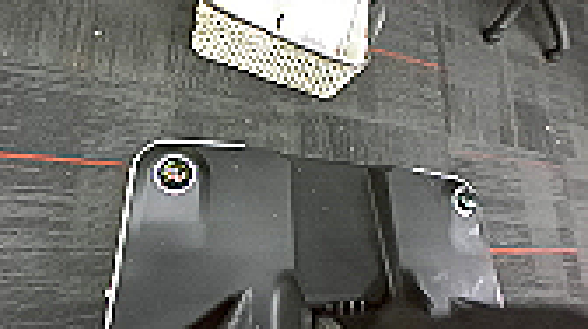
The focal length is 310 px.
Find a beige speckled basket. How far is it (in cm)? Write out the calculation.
Pixel: (232, 40)
Edge pixels: (197, 25), (342, 84)
Apparent size = sqrt((342 - 197)^2 + (84 - 25)^2) = 157 px
Real size ≈ 36.6 cm
Depth = focal length * real size / apparent size = 310 * 36.6 / 157 = 72.3 cm
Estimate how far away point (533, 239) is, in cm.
111.4
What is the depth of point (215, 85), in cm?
76.8
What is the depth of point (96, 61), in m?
0.67
